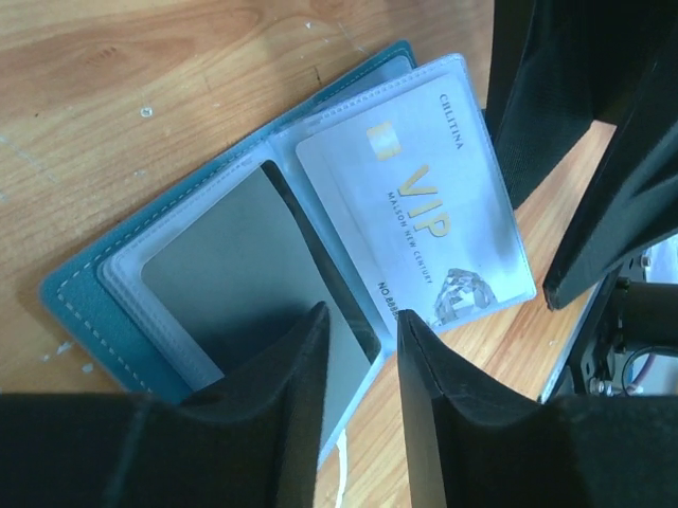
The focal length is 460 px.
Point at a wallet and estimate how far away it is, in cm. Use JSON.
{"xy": [346, 214], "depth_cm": 15.1}
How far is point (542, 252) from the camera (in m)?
0.309
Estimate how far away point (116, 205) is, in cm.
11.6
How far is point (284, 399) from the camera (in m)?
0.077
